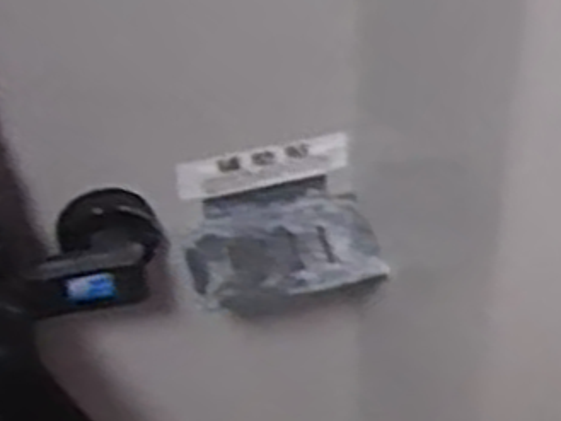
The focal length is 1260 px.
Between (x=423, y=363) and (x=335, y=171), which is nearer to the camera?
(x=335, y=171)

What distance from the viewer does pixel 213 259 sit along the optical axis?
0.76 m

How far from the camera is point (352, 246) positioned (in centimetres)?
77.7

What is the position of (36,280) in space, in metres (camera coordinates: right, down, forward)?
(-0.133, 0.039, 0.714)

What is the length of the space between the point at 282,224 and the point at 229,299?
0.07 meters

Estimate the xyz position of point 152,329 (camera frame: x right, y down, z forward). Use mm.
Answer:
(-82, 77, 821)

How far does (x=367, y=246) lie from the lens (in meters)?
0.77

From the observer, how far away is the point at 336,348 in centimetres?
87.6

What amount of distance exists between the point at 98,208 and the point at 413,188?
19.5 centimetres

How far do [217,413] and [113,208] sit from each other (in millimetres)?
217

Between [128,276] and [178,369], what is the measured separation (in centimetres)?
13.5

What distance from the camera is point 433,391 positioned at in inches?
36.73

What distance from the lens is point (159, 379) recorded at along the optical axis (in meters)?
0.86

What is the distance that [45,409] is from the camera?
2.329 ft

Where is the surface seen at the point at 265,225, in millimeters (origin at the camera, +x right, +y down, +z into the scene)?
(-9, 10, 788)

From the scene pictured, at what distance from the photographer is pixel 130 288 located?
74.5 cm

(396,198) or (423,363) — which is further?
(423,363)

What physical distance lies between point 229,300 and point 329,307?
0.11 m

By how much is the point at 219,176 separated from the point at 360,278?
10.4cm

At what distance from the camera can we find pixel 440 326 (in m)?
0.88
